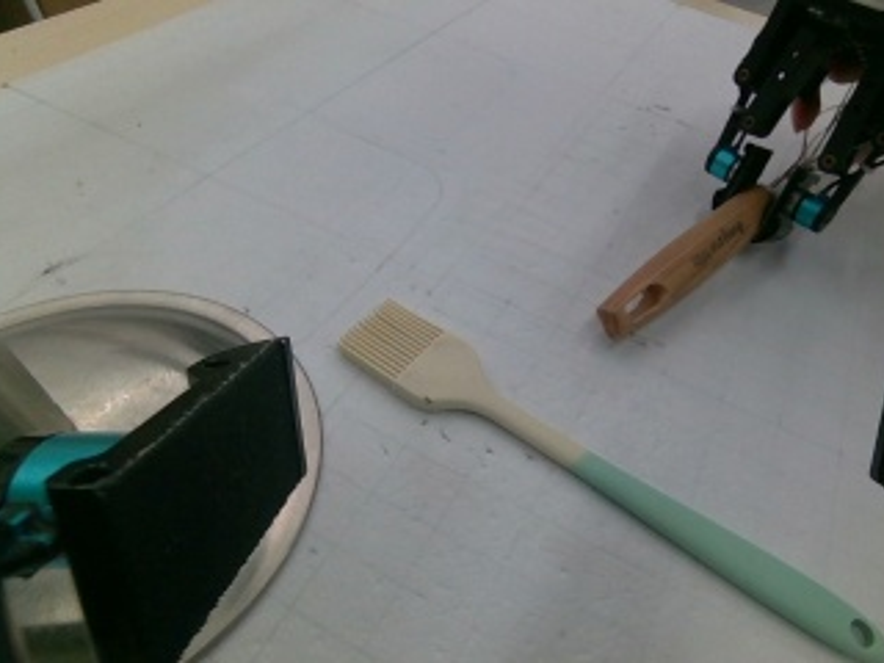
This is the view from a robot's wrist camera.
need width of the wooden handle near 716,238 2.2 centimetres
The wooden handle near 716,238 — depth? 26.8 centimetres
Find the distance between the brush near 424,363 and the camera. 21.8 centimetres
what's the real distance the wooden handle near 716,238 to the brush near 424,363 14.3 centimetres
